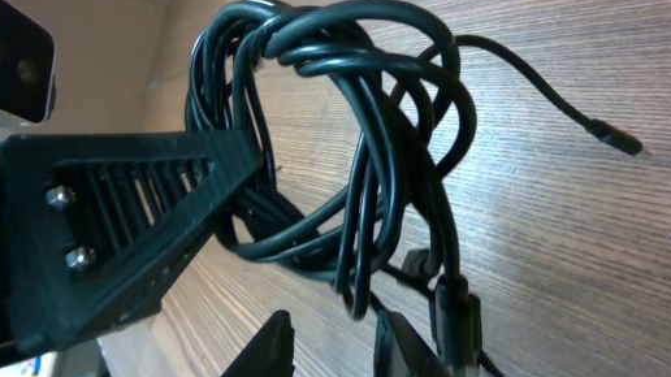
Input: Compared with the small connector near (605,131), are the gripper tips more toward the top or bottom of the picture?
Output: Bottom.
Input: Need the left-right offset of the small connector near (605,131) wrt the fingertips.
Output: Right 12.1 cm.
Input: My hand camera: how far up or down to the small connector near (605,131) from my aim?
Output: Up 1.0 cm.
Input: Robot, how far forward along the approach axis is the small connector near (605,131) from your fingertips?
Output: 11.2 cm.
